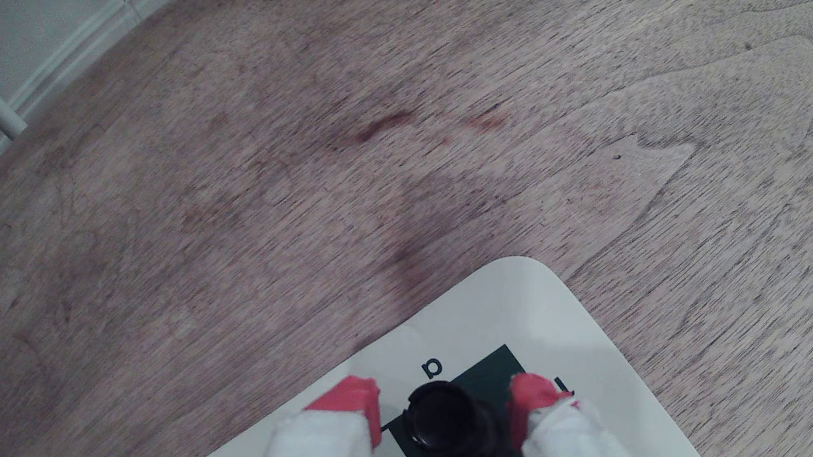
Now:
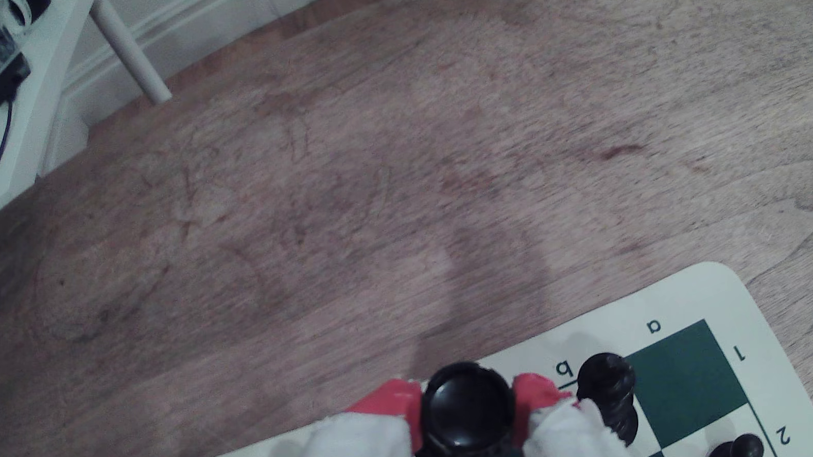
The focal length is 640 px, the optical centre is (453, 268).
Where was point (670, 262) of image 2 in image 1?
[451, 268]
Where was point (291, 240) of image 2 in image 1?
[61, 318]
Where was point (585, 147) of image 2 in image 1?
[338, 131]
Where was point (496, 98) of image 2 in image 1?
[242, 96]
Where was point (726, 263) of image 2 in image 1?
[533, 253]
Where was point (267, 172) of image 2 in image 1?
[43, 242]
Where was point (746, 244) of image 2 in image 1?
[565, 218]
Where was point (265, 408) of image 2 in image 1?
out of view
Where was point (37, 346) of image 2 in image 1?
out of view
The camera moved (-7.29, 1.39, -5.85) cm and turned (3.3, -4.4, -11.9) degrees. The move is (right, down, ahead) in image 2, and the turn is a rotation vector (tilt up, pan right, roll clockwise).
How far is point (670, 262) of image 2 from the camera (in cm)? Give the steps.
Match in image 1: (451, 268)
Lens distortion: too large to triangulate
Depth ≈ 23.8 cm
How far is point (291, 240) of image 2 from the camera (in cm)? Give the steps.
Match in image 1: (61, 318)
Lens distortion: too large to triangulate
Depth ≈ 28.2 cm
